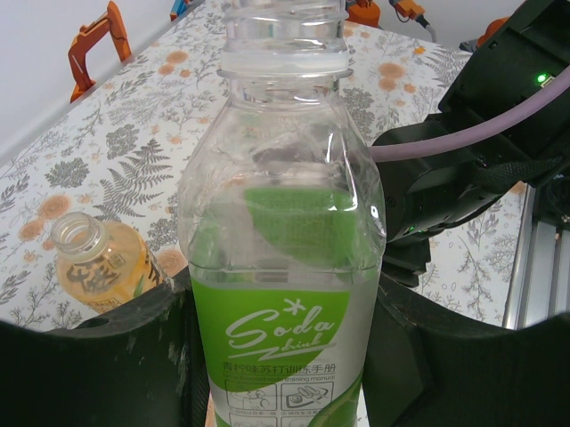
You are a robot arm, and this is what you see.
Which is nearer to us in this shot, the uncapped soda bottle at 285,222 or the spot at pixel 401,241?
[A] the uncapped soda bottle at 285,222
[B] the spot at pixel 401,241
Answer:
A
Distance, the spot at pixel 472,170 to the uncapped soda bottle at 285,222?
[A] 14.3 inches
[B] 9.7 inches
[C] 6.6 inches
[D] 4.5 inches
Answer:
C
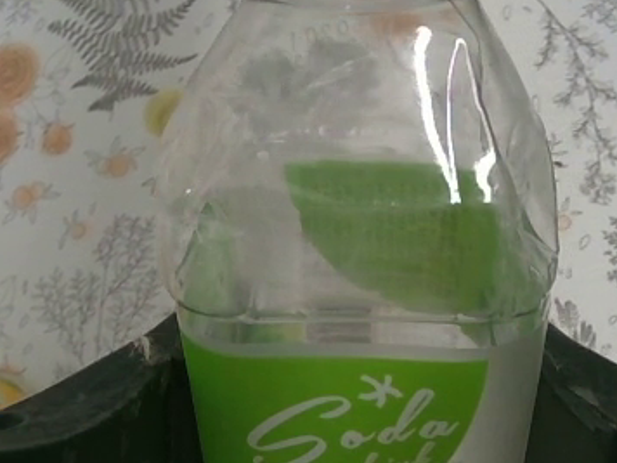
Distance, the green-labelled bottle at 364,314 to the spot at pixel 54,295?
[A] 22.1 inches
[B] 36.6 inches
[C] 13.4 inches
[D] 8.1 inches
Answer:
C
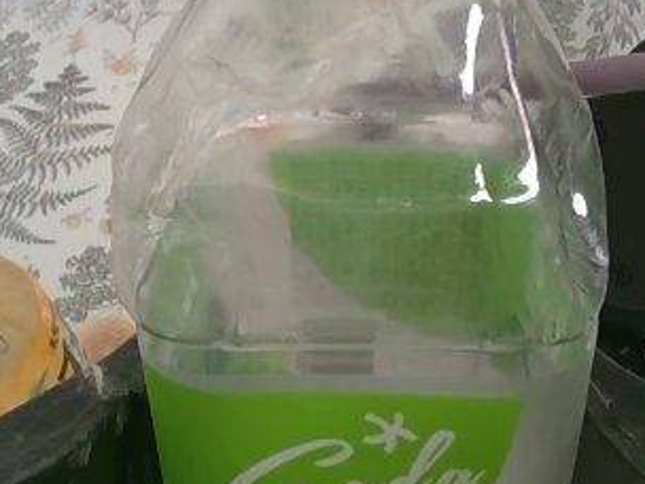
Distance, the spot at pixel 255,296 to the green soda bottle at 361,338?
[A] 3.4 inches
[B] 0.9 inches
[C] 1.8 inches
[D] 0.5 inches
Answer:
D
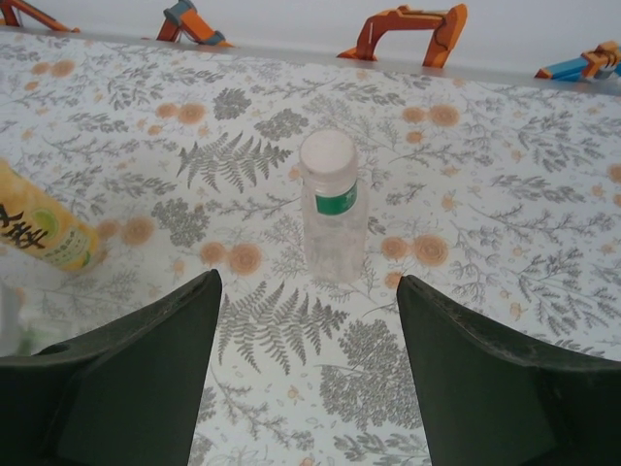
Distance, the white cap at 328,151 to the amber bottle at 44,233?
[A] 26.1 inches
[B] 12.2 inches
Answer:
B
